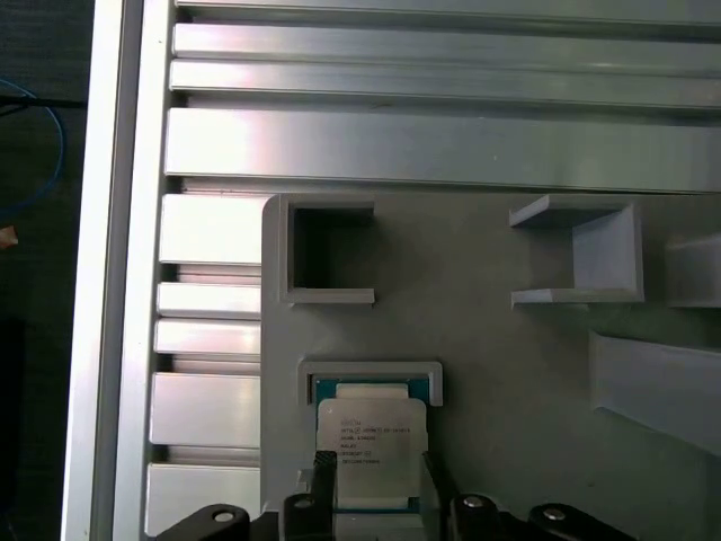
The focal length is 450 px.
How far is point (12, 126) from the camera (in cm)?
106.1
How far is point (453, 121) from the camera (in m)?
0.20
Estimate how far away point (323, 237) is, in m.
0.19
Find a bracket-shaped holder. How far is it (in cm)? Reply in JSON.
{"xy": [604, 224], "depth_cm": 16.8}
